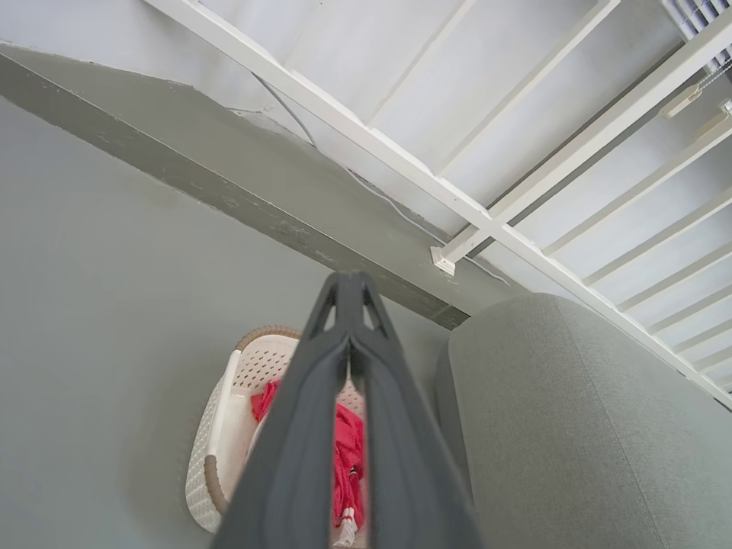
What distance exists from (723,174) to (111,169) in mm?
1398

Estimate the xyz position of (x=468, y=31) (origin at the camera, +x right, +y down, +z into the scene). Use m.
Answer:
(0.231, -0.546, 0.827)

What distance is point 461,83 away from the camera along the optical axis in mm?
908

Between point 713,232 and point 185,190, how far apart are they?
4.281 ft

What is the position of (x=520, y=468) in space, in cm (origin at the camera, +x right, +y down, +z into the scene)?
(20.4, 25.7, 50.9)

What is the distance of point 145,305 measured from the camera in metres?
0.505

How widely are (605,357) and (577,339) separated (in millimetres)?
43

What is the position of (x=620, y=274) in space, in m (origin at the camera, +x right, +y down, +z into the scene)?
(0.718, -0.002, 1.093)

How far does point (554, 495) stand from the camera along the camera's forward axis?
18.19 inches

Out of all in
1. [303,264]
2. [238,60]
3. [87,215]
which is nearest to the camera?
[87,215]

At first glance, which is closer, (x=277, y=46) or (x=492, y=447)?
(x=492, y=447)

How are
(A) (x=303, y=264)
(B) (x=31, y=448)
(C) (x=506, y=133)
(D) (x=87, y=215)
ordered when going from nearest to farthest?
(B) (x=31, y=448) < (D) (x=87, y=215) < (A) (x=303, y=264) < (C) (x=506, y=133)

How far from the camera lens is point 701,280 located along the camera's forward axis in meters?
1.113

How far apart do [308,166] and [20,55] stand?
54.7 centimetres

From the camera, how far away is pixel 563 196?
1067 mm

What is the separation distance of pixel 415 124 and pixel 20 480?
3.277 feet

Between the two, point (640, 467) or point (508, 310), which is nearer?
point (640, 467)

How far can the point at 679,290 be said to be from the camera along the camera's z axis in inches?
44.40

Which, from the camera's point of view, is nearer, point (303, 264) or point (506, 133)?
point (303, 264)

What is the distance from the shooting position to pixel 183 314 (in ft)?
1.757

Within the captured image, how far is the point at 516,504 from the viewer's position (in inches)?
19.27

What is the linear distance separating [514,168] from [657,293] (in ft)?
1.758

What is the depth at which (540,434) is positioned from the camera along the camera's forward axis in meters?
0.512
